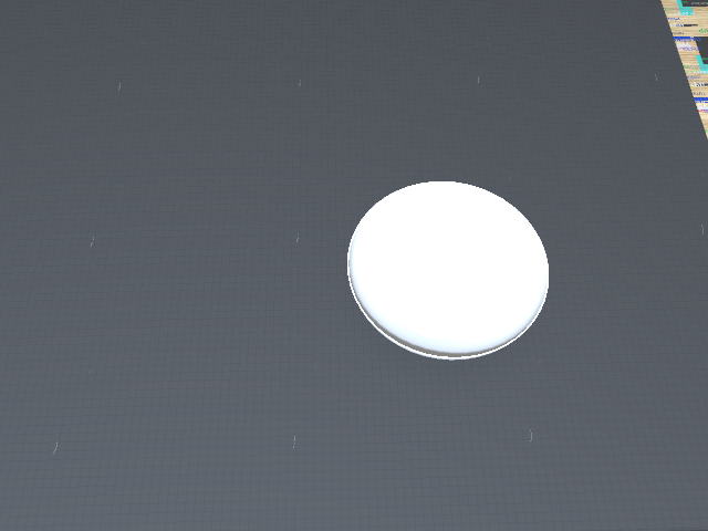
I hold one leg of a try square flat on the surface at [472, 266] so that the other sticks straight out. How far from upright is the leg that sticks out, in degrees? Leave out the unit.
0
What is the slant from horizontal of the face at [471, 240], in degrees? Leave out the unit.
41
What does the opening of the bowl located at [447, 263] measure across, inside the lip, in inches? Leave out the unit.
7.9
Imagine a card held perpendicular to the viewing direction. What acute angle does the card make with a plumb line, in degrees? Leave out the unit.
62
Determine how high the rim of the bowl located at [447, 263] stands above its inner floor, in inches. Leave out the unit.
2.1
